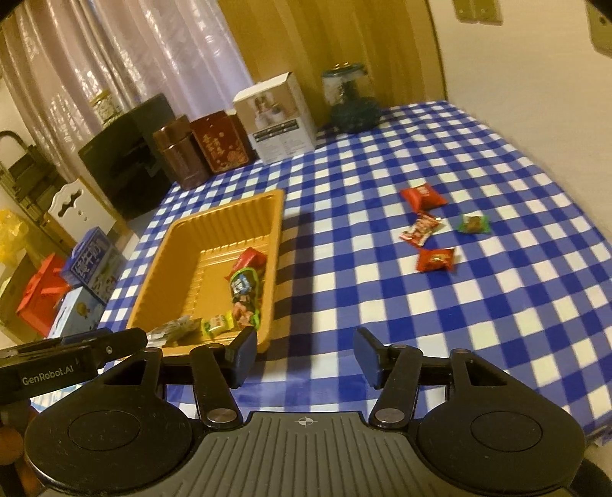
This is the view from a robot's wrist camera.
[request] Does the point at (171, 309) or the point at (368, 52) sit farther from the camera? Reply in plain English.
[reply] The point at (368, 52) is farther.
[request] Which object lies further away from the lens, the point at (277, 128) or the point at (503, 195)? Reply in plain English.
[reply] The point at (277, 128), by depth.
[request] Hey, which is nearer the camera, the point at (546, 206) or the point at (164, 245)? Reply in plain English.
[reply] The closer one is the point at (546, 206).
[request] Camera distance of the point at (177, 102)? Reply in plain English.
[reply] Estimated at 1339 millimeters.
